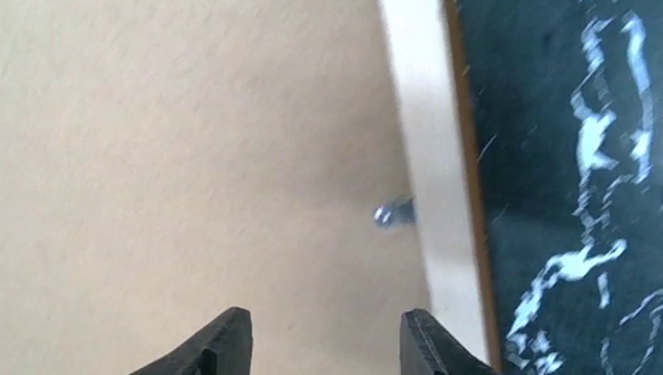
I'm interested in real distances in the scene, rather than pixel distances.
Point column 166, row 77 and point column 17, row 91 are 6.0 centimetres apart.
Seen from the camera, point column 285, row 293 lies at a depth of 21.5 centimetres.
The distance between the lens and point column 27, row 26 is 20.4 centimetres.
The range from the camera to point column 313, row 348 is 22.3 centimetres.
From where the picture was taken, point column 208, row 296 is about 22.8 centimetres away.
